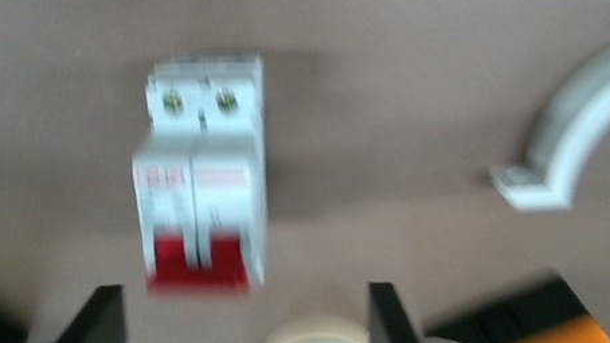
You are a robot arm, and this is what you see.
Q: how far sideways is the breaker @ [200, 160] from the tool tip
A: left by 1.3 centimeters
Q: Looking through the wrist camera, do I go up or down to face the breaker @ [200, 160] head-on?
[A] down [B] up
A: B
